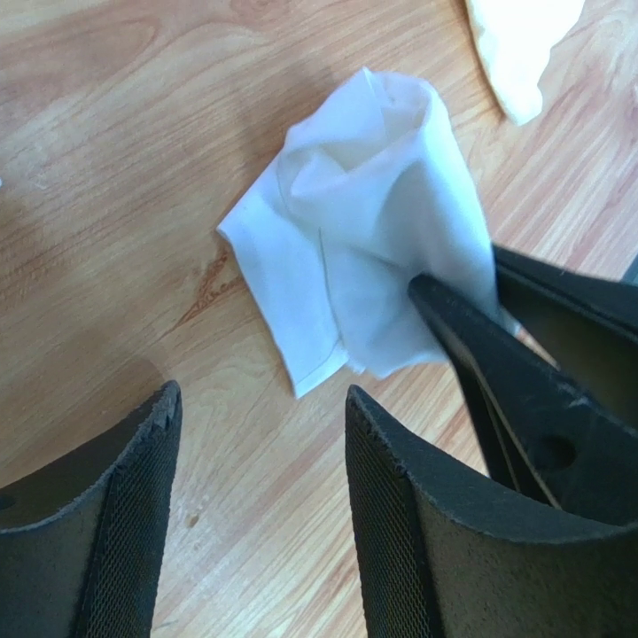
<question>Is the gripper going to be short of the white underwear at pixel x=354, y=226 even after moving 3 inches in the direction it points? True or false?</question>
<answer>false</answer>
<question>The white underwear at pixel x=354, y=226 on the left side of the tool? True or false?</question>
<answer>false</answer>
